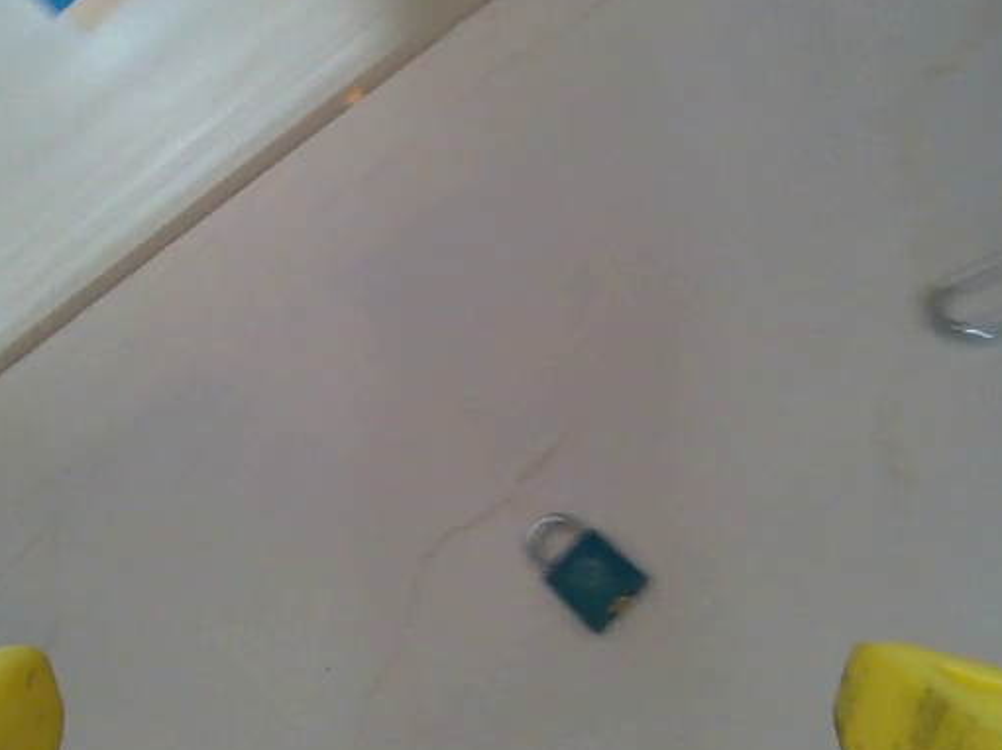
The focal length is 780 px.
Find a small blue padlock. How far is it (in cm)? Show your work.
Location: (592, 576)
Opposite edges: (555, 591), (606, 540)
Size in the image = sqrt((606 - 555)^2 + (591 - 540)^2) = 72 px
Actual size: about 2.4 cm
Depth = focal length * actual size / size in the image = 780 * 2.4 / 72 = 26.0 cm
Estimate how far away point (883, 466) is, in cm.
22.9
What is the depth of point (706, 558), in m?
0.242
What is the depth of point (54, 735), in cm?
9.5
